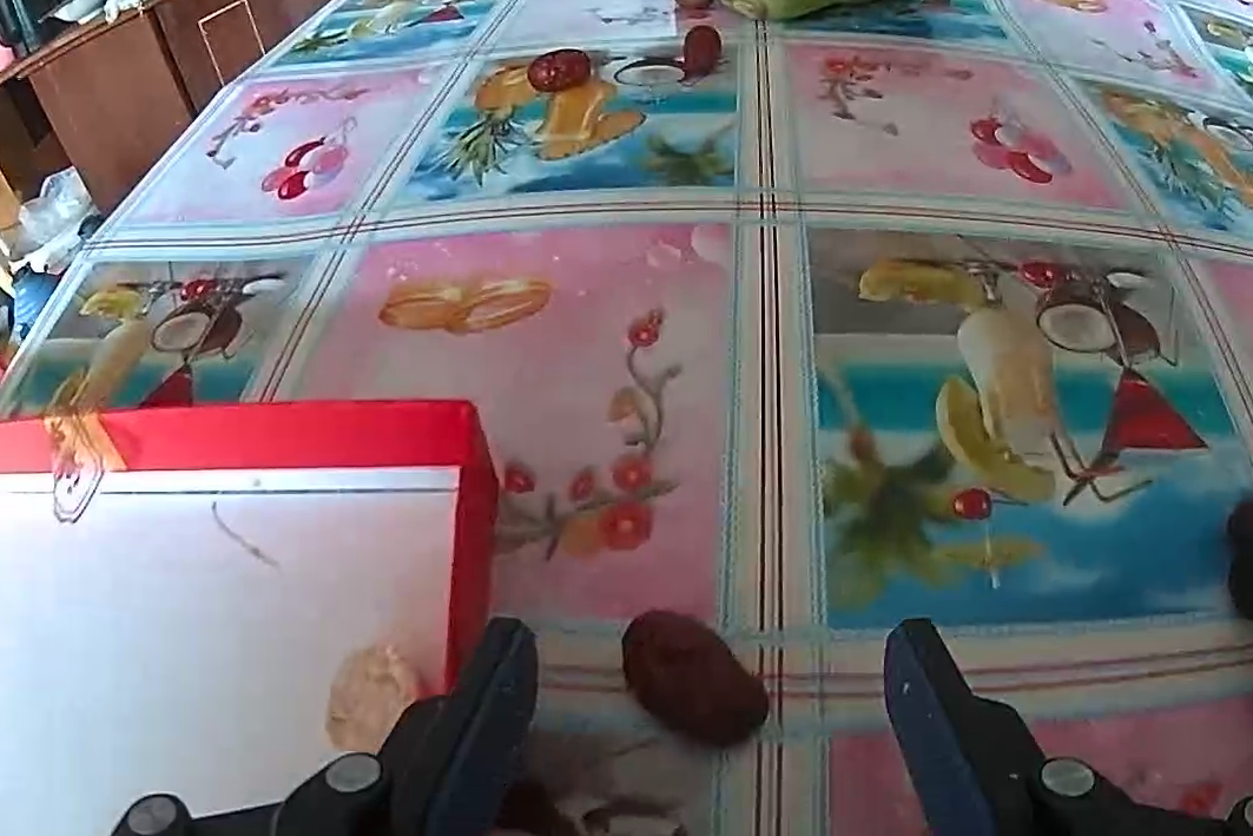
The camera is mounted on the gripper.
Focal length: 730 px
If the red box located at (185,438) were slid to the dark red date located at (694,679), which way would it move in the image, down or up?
down

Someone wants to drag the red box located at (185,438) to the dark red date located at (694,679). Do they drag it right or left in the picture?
right

